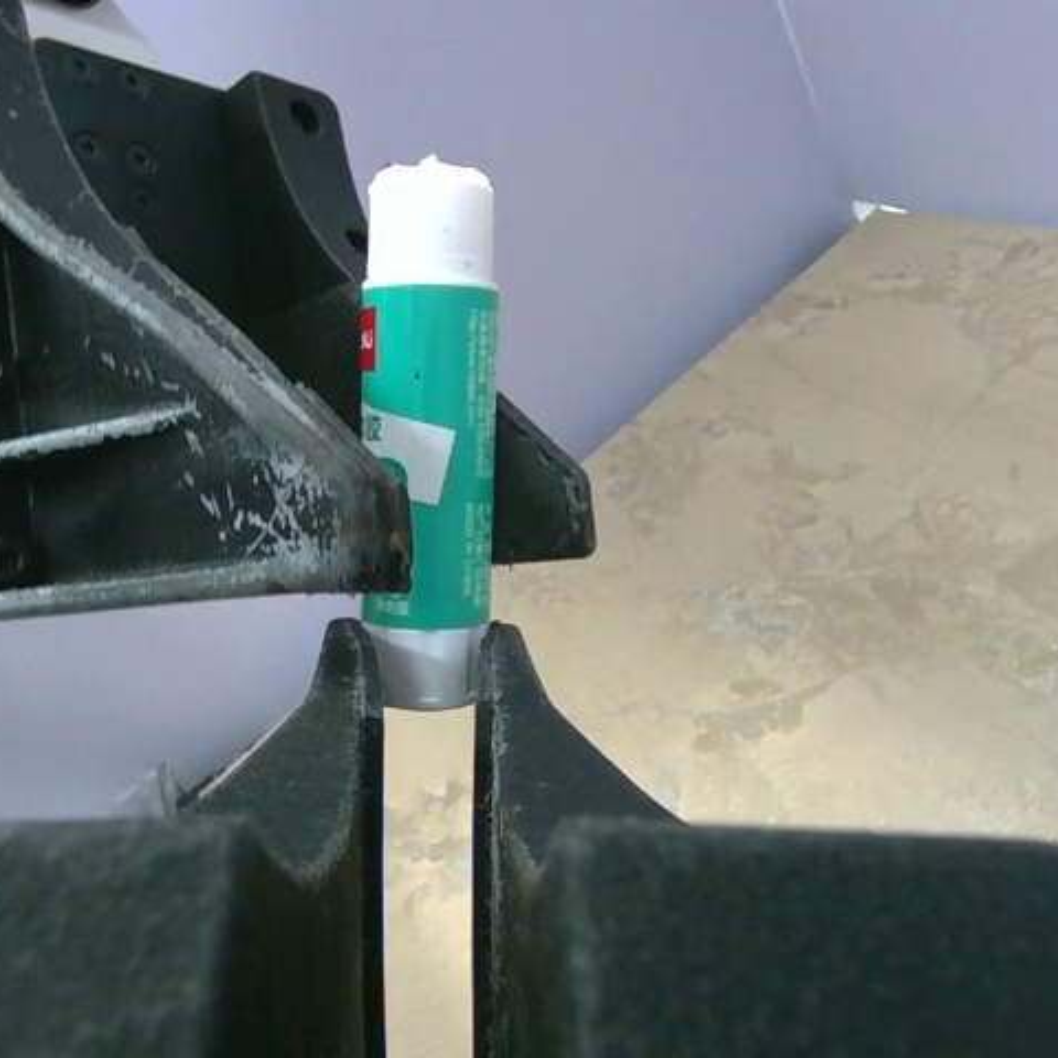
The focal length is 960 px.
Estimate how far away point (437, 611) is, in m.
0.130
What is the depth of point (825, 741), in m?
0.464
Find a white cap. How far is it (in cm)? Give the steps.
Position in the image: (428, 199)
Edges: (430, 157), (430, 283)
Apparent size = 283 - 157 = 126 px
True size ~ 1.7 cm
Depth = focal length * true size / apparent size = 960 * 1.7 / 126 = 13.0 cm
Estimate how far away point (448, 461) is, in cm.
13.0
